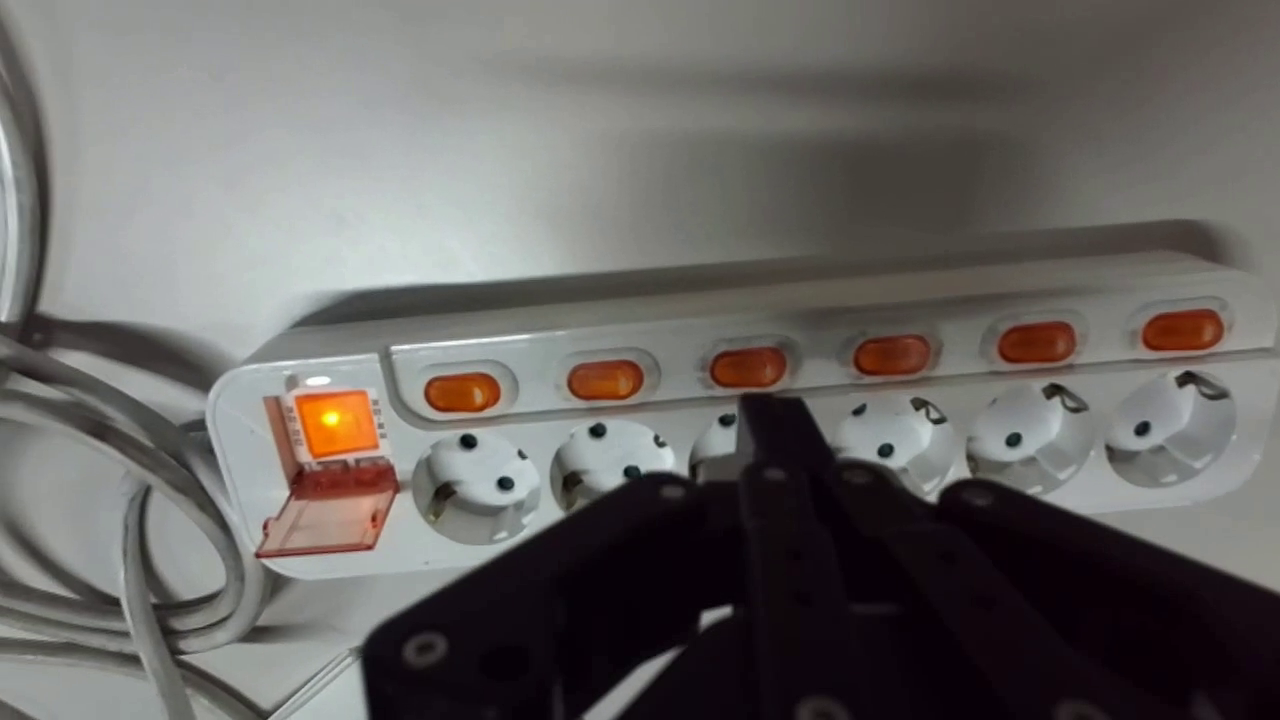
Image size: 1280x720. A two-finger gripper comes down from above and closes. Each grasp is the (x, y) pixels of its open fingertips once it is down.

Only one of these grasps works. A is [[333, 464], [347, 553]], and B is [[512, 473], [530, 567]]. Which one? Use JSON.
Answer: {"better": "A", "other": "misses"}

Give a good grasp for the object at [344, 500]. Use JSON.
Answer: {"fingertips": [[319, 429], [348, 585]]}

